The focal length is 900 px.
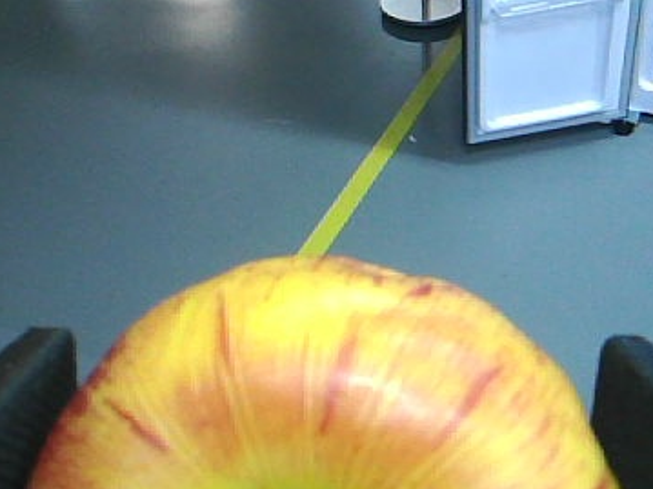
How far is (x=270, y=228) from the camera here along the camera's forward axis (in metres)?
1.97

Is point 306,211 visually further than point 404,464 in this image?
Yes

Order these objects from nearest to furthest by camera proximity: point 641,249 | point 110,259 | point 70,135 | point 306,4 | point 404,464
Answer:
point 404,464
point 641,249
point 110,259
point 70,135
point 306,4

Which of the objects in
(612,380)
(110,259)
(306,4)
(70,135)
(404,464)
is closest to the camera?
(404,464)

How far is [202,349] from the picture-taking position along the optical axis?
0.10 metres

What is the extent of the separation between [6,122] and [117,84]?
0.31 meters

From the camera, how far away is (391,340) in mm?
96

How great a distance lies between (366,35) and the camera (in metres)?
2.56

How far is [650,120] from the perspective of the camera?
2.09 m

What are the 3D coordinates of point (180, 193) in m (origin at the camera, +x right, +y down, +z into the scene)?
(-0.340, -0.119, 2.100)

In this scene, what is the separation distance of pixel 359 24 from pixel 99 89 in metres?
0.77

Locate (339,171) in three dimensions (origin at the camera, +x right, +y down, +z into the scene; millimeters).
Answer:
(30, -170, 2089)

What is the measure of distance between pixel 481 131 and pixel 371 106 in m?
0.38

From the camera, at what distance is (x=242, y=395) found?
0.09 m

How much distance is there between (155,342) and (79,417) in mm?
11

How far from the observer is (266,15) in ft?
8.92

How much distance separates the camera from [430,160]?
2084 mm

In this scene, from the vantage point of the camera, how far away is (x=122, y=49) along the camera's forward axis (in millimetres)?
2651

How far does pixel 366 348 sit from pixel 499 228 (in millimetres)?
1827

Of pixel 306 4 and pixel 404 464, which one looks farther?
pixel 306 4

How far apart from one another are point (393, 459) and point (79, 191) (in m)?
2.15

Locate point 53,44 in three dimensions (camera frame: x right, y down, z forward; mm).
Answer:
(-829, -610, 2715)

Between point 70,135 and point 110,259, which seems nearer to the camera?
point 110,259
